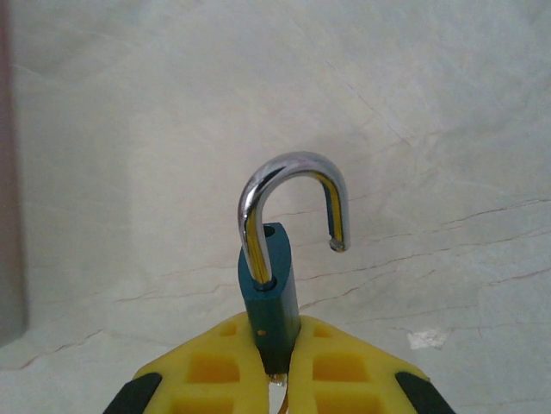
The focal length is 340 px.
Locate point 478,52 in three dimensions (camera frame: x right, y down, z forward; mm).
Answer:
(71, -54, 115)

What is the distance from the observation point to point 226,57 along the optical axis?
12.9 cm

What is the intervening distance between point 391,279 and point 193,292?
8.2 cm

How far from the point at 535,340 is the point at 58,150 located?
0.677 feet

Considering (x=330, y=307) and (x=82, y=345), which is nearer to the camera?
(x=330, y=307)

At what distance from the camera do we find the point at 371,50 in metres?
0.12

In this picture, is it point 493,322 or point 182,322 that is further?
point 182,322

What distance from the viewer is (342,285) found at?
134mm

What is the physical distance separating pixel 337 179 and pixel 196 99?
0.09m

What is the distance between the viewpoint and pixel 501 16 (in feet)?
0.37

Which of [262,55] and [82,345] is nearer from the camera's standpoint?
[262,55]

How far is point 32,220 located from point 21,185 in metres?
0.02

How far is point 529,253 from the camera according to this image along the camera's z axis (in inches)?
4.77

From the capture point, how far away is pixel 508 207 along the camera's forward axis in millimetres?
120

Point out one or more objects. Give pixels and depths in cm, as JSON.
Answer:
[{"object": "chrome shackle", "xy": [291, 160], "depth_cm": 6.2}, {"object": "blue-green padlock", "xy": [269, 289], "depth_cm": 6.9}]

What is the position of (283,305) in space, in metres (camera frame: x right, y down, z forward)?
(0.003, 0.020, 0.070)

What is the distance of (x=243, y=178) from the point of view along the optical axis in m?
0.14

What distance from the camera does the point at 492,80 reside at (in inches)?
4.55
